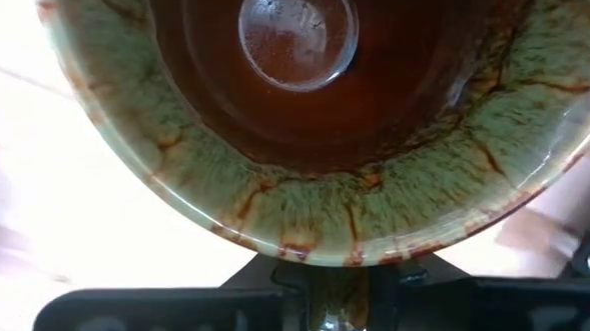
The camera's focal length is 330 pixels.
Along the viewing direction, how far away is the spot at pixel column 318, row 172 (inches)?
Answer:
I'd say 3.3 inches.
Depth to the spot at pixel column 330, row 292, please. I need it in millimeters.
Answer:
Roughly 83 millimeters.
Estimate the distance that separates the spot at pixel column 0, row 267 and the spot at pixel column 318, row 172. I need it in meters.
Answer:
Roughly 0.248 meters.
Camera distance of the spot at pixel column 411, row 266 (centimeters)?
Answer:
Estimated at 6.8 centimeters.
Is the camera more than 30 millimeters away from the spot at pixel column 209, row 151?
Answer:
Yes.
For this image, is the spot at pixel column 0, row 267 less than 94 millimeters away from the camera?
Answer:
No.
